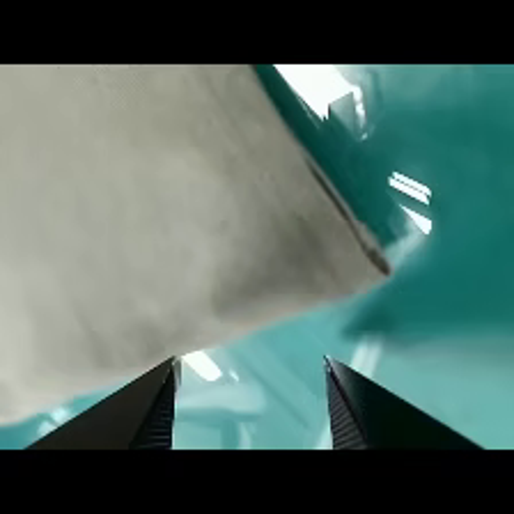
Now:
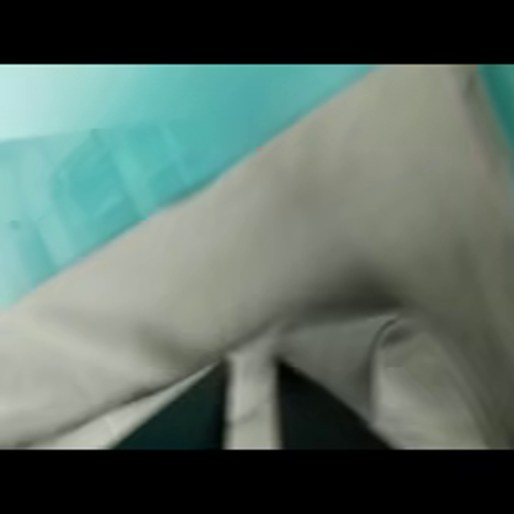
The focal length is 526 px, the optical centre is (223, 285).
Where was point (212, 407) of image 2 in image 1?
on the gripper
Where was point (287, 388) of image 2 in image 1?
on the gripper
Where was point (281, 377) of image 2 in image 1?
on the gripper
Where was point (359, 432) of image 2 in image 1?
on the gripper
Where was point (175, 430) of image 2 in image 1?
on the gripper
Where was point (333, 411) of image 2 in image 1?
on the gripper
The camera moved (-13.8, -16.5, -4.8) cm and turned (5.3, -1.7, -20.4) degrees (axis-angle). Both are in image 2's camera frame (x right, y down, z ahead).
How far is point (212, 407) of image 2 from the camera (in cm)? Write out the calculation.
In image 1: it moves with the camera, so can't triangulate
Estimated depth ≈ 12.7 cm
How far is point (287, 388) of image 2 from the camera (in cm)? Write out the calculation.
In image 1: it moves with the camera, so can't triangulate
Estimated depth ≈ 13.7 cm
